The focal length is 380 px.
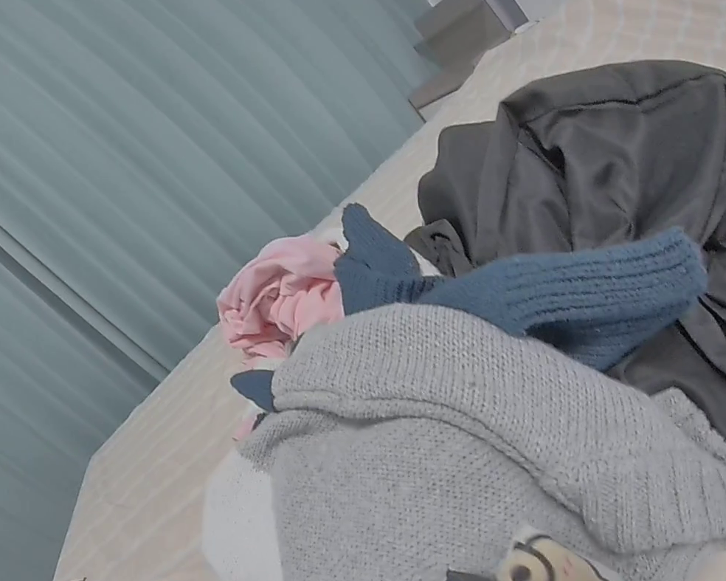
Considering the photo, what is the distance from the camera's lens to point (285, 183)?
1.261m

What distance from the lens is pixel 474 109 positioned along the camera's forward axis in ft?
2.747

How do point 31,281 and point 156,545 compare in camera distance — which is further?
point 31,281

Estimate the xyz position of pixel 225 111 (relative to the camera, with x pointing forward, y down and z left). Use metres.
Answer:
(1.150, -0.585, 0.398)

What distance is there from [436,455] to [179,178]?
1.194 m

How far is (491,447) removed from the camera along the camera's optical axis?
12.2 centimetres

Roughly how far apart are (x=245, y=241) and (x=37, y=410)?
0.898m

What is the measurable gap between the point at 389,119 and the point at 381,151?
138 millimetres

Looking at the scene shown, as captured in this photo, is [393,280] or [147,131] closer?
[393,280]

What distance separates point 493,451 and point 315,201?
1259 mm

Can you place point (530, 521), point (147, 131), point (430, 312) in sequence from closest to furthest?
point (530, 521), point (430, 312), point (147, 131)

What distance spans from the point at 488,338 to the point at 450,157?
15.7 cm

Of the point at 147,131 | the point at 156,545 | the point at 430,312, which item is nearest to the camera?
the point at 430,312

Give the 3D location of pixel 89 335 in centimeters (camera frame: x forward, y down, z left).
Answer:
(96.6, 10.0, 81.9)

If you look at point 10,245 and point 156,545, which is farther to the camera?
point 10,245

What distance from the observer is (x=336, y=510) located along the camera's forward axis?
5.15 inches

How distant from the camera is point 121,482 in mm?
510

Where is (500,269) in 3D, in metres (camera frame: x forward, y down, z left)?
(0.153, -0.009, -0.053)

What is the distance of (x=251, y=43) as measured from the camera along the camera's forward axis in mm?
1174

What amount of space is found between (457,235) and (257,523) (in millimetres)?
196

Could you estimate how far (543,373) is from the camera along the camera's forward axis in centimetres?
13.0

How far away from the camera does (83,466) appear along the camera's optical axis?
3.221ft

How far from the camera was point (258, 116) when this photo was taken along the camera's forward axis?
1203 mm
